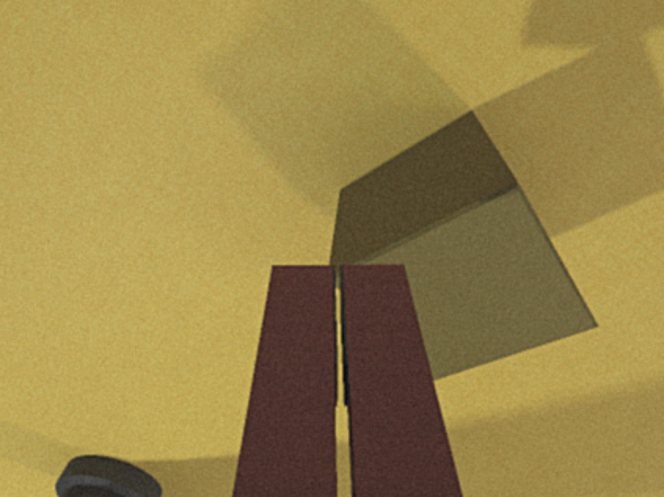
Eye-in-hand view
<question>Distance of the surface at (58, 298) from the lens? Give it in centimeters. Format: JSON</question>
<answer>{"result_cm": 24.1}</answer>
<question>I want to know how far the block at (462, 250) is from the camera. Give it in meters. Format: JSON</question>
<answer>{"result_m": 0.120}</answer>
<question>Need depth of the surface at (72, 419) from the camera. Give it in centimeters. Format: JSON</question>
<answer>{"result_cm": 32.3}</answer>
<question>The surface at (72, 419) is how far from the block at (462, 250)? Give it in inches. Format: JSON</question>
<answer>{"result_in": 13.6}</answer>
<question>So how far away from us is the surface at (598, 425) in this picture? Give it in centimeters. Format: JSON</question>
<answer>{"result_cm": 26.3}</answer>
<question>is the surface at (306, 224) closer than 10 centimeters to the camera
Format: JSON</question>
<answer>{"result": false}</answer>
